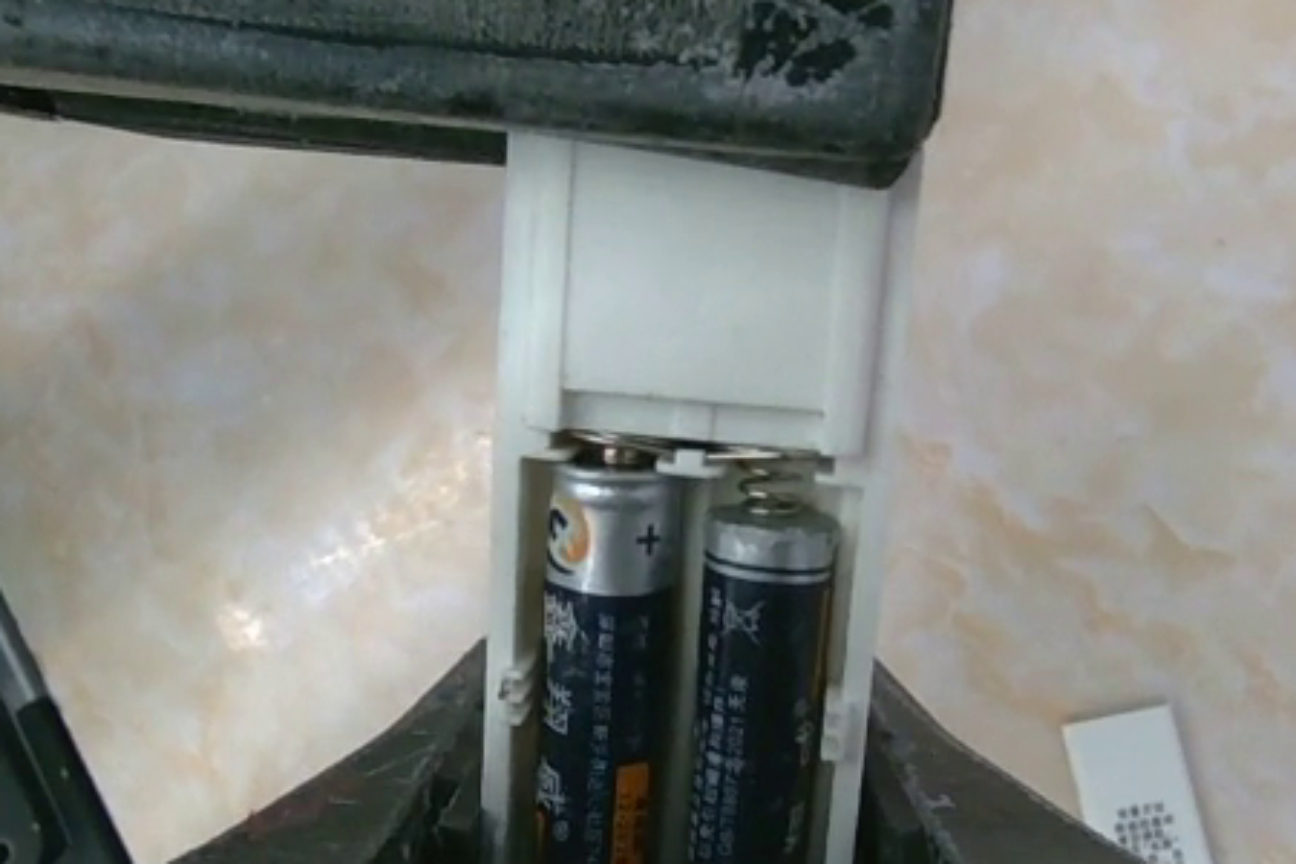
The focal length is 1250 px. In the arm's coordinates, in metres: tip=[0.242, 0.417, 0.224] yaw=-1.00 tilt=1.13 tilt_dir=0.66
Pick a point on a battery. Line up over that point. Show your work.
Battery: at (617, 502)
Going straight down, the gripper lands at: (673, 655)
Offset right in the image ≈ 0.008 m (measured parallel to the ground, though from here the point appears left of the landing spot)
Offset up in the image ≈ 0.003 m
Image right, in the arm's axes = (cos(yaw), sin(yaw)) = (cos(-1.00), sin(-1.00)) = (0.540, -0.841)
Image up, in the arm's axes = (-sin(yaw), cos(yaw)) = (0.841, 0.540)
Move = offset right · image right + offset up · image up = 0.008 · (0.540, -0.841) + 0.003 · (0.841, 0.540) = (0.007, -0.005) m
Goal = tip + move = (0.242, 0.417) + (0.007, -0.005) = (0.249, 0.412) m
Distance to move = √(0.007² + (-0.005)²) = 0.009 m
Lined up already (within 0.02 m)? 0.009 < 0.02, so yes
